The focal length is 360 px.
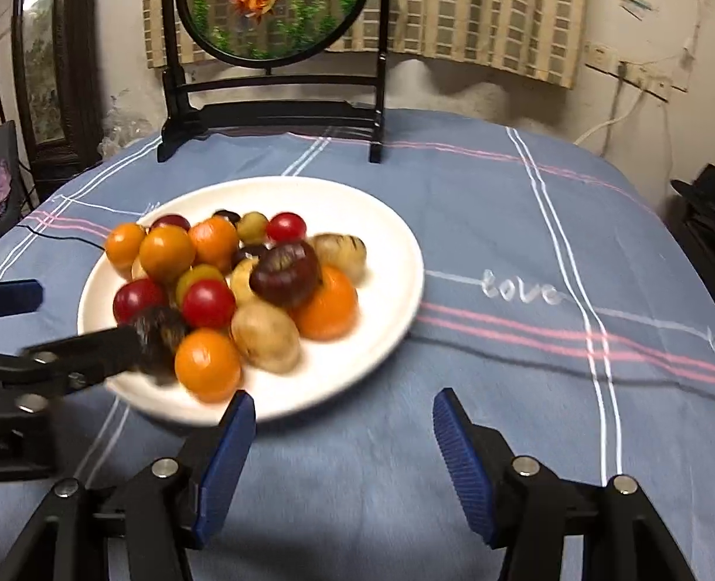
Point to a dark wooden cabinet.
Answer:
(53, 57)

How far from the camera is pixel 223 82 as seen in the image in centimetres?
47.3

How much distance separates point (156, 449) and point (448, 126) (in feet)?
1.998

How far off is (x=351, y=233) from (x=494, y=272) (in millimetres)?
125

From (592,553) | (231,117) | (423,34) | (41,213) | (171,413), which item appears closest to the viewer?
(592,553)

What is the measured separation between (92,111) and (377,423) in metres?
1.700

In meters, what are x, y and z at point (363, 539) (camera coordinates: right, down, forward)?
(0.004, 0.117, 0.141)

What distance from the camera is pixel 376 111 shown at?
18.27 inches

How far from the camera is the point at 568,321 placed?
0.239 m

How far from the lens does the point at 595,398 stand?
0.193 meters

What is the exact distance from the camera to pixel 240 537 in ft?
0.451

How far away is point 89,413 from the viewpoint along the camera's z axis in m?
0.177

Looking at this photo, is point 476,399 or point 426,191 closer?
point 476,399

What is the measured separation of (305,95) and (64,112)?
1.076 m

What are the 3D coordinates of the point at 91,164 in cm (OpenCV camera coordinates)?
(-115.5, -56.8, 119.3)

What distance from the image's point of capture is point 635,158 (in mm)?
890

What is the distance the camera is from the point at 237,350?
19.1 centimetres

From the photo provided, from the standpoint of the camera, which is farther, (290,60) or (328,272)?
(290,60)
